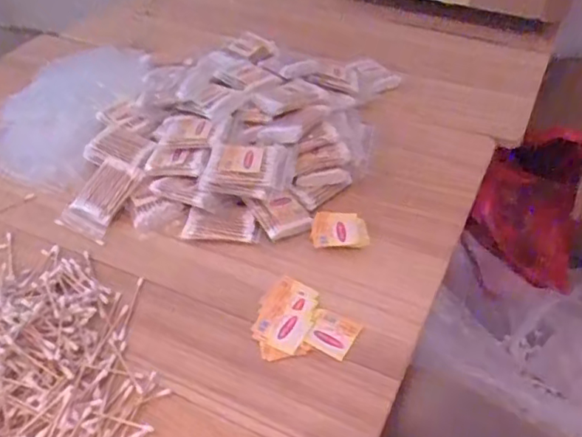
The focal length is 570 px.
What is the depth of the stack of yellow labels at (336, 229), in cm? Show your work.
Endpoints: (310, 230), (367, 229)
Real span: about 6.0 cm
Span in the image = sqrt((367 - 310)^2 + (230 - 229)^2) = 57 px
Depth = focal length * real span / span in the image = 570 * 6.0 / 57 = 60.0 cm
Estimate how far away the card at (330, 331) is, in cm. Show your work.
Endpoints: (313, 314), (357, 336)
Real span: about 4.5 cm
Span in the image = sqrt((357 - 313)^2 + (336 - 314)^2) = 49 px
Depth = focal length * real span / span in the image = 570 * 4.5 / 49 = 52.3 cm
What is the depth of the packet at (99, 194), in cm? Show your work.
Endpoints: (124, 162), (78, 232)
Real span: about 9.5 cm
Span in the image = sqrt((124 - 78)^2 + (232 - 162)^2) = 84 px
Depth = focal length * real span / span in the image = 570 * 9.5 / 84 = 64.5 cm
